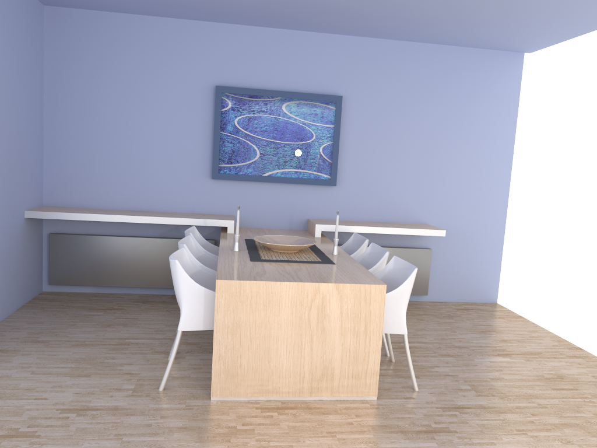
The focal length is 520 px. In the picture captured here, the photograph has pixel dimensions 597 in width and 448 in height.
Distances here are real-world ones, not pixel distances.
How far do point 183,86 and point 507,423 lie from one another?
396 cm

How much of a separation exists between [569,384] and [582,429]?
680 mm

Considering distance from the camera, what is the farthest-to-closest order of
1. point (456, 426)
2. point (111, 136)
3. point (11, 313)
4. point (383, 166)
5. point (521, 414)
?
point (383, 166) > point (111, 136) > point (11, 313) > point (521, 414) > point (456, 426)

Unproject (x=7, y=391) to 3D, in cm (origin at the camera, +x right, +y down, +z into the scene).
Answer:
(-167, 96, 297)

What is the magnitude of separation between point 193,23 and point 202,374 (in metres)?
3.32

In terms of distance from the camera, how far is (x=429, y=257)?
549 centimetres

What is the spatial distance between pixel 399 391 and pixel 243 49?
11.4 ft

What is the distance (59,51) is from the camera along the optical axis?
483cm

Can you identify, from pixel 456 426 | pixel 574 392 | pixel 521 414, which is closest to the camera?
pixel 456 426

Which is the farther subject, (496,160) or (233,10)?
(496,160)

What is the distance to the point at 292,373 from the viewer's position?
3.06 metres

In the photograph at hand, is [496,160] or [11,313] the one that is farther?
[496,160]

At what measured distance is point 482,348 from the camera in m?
4.21

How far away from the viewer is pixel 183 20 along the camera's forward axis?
4.94 meters

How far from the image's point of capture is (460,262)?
5623 mm

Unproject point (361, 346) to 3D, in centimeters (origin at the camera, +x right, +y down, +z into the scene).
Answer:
(38, 74, 310)

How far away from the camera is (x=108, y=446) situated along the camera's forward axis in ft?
8.13

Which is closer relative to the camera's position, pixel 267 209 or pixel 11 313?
pixel 11 313

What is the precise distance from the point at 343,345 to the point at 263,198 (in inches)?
96.9

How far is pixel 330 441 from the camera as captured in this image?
8.69 ft

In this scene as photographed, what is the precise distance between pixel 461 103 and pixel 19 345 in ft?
15.1

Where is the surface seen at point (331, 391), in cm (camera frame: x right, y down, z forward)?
(20, 100, 311)

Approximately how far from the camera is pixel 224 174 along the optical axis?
5.10m
